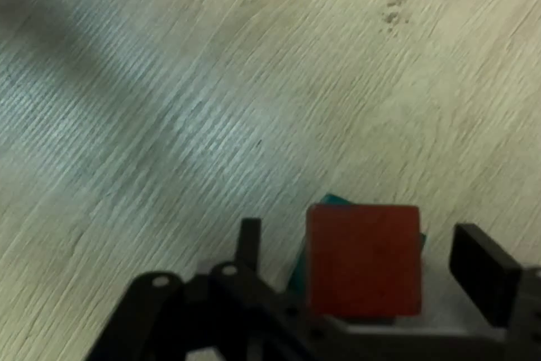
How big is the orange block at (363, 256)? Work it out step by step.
True size ≈ 5.2 cm
Opposite edges: (363, 205), (363, 317)
Size in pixels = 317 - 205 = 112 px
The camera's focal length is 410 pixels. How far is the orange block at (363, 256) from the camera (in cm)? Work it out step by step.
Depth = focal length * true size / size in pixels = 410 * 5.2 / 112 = 19.0 cm
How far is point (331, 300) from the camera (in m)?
0.190
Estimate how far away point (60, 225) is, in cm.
23.6
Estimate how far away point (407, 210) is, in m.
0.195
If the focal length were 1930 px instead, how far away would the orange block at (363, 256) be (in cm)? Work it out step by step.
Depth = focal length * true size / size in pixels = 1930 * 5.2 / 112 = 89.6 cm
